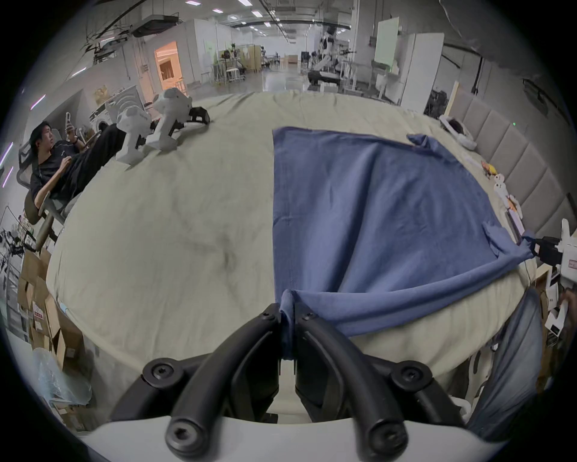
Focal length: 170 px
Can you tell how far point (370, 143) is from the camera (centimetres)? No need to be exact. 36
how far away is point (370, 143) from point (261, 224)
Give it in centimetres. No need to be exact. 34
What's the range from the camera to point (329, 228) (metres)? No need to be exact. 0.23
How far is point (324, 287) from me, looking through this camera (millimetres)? 179
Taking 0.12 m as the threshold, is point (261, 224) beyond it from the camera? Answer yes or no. yes
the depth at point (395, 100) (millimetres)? 2379
